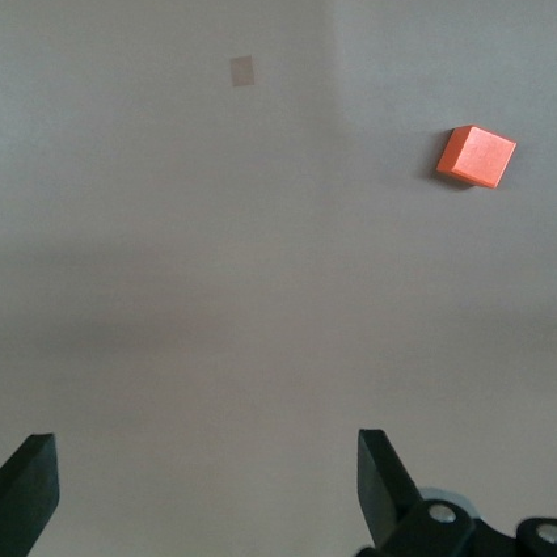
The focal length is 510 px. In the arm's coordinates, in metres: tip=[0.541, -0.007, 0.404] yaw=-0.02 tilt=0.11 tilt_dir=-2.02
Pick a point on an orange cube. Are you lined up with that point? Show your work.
Orange cube: pixel (476, 156)
Where the gripper would land: (250, 235)
Offset right in the image ~ 0.225 m
Offset up in the image ~ 0.084 m
Image right, in the arm's axes = (cos(yaw), sin(yaw)) = (cos(-0.02), sin(-0.02)) = (1.000, -0.020)
Image up, in the arm's axes = (-sin(yaw), cos(yaw)) = (0.020, 1.000)
Move = offset right * image right + offset up * image up = 0.225 * (1.000, -0.020) + 0.084 * (0.020, 1.000) = (0.227, 0.080) m
Target = tip + move = (0.541, -0.007) + (0.227, 0.080) = (0.768, 0.073) m
Length of the move = sqrt(0.227**2 + 0.080**2) = 0.241 m
Lined up (within 0.02 m)? 0.241 >= 0.02, so no
